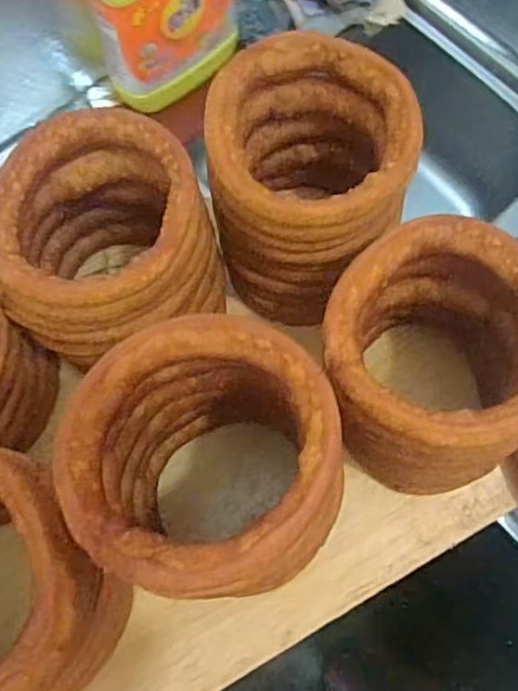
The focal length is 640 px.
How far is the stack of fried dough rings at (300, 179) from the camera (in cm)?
53.5
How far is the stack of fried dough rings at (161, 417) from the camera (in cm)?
42.9
